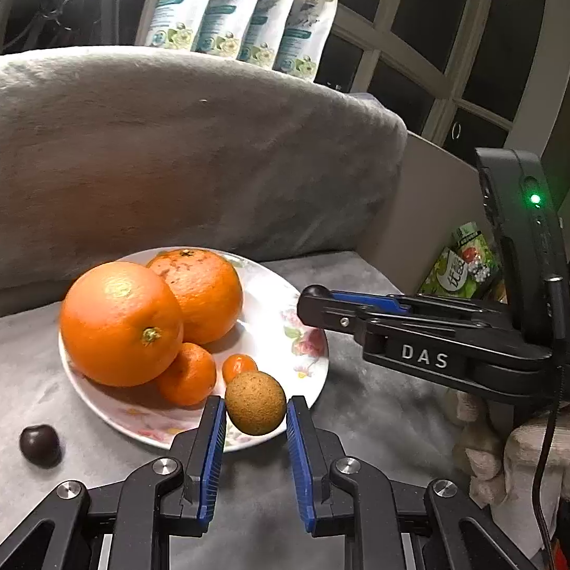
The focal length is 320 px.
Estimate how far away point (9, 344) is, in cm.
18.3
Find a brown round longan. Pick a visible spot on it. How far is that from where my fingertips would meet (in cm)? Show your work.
Where the fingertips would meet: at (256, 406), depth ≈ 13.1 cm
Brown round longan: at (256, 403), depth ≈ 11.5 cm
Forward = object depth - fingertip depth = 11.5 - 13.1 = -1.6 cm
Right of the fingertips ≈ 0.0 cm
Down from the fingertips ≈ -0.5 cm
Straight-line distance = sqrt(forward^2 + right^2 + down^2) = sqrt((-1.6)^2 + 0.0^2 + (-0.5)^2) = 1.7 cm
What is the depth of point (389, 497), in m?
0.062
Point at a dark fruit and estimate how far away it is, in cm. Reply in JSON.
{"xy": [40, 444], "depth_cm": 13.2}
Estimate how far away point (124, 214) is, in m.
0.214
